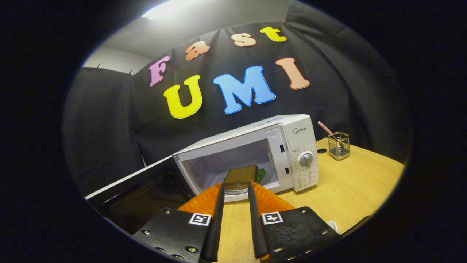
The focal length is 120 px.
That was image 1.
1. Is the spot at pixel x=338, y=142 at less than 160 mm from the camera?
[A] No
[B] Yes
A
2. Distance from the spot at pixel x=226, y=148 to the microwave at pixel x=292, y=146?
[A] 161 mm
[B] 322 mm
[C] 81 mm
A
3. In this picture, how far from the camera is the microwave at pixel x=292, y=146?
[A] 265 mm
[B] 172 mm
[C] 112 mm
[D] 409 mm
A
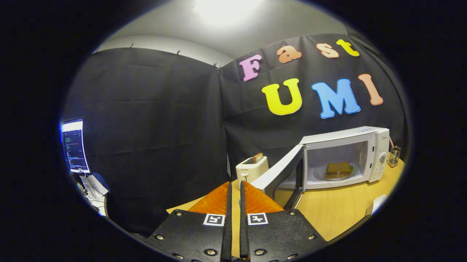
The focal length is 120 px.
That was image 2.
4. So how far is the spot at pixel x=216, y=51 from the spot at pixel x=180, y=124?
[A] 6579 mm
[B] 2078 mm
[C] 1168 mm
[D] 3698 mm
B
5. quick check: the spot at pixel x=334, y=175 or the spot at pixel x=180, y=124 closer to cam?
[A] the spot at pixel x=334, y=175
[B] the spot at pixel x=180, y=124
A
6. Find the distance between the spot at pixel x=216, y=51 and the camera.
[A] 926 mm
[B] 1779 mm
B
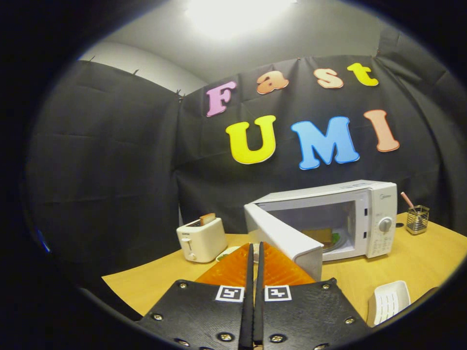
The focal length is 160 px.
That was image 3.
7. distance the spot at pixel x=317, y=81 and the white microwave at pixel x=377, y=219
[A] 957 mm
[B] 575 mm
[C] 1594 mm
A
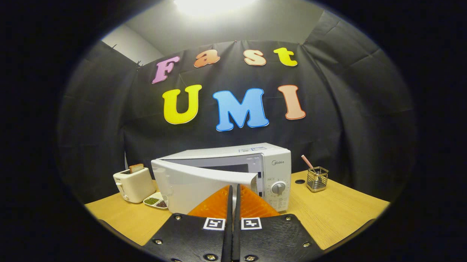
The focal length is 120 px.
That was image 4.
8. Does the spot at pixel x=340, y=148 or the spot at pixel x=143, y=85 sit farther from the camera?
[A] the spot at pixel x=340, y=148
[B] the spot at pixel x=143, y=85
B
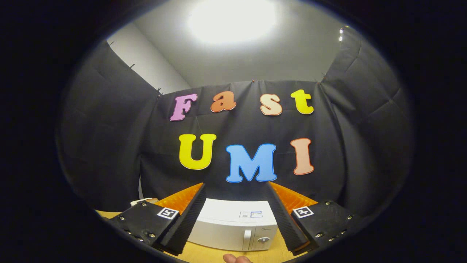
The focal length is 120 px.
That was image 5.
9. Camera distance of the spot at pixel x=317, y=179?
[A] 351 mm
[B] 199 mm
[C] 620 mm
C
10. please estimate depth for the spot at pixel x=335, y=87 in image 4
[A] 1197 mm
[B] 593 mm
B
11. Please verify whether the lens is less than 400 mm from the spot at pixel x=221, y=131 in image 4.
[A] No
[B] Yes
A
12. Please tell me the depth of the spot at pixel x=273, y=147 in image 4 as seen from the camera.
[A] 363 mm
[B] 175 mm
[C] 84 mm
A
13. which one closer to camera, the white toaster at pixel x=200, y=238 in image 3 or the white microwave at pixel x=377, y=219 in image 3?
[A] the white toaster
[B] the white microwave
B
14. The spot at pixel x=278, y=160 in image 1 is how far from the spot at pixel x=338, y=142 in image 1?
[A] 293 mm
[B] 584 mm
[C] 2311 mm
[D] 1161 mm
A
